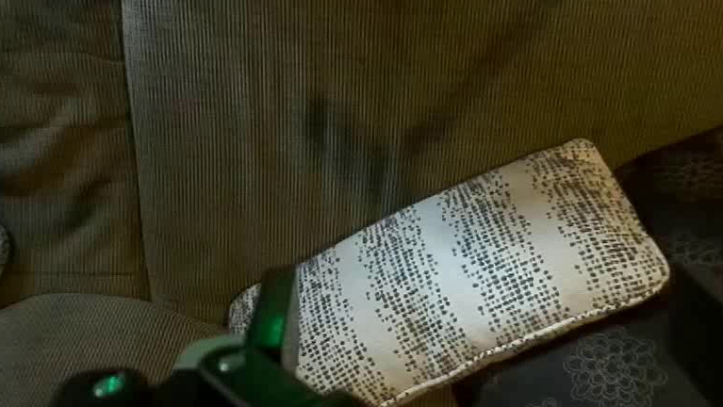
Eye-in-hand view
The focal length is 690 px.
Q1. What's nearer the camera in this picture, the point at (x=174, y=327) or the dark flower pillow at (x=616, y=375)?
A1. the dark flower pillow at (x=616, y=375)

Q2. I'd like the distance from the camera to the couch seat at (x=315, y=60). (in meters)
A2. 0.864 meters

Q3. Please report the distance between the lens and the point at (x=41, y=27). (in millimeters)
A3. 885 millimeters

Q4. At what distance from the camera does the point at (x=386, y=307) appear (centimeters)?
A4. 83.8 centimeters

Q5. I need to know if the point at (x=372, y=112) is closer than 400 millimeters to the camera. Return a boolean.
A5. false

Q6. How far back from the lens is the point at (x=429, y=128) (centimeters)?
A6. 88.6 centimeters

